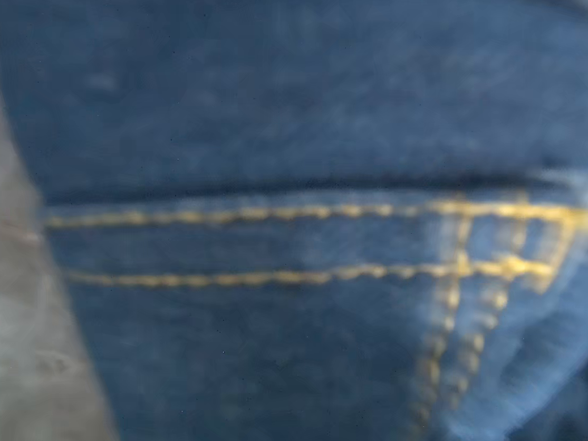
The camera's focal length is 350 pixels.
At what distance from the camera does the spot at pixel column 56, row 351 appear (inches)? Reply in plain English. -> I'd estimate 2.8 in.
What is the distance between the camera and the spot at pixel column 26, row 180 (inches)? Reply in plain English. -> Looks like 2.5 in.
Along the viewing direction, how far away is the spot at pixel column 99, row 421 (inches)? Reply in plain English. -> Roughly 3.0 in.
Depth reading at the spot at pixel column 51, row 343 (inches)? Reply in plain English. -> 2.7 in, roughly.
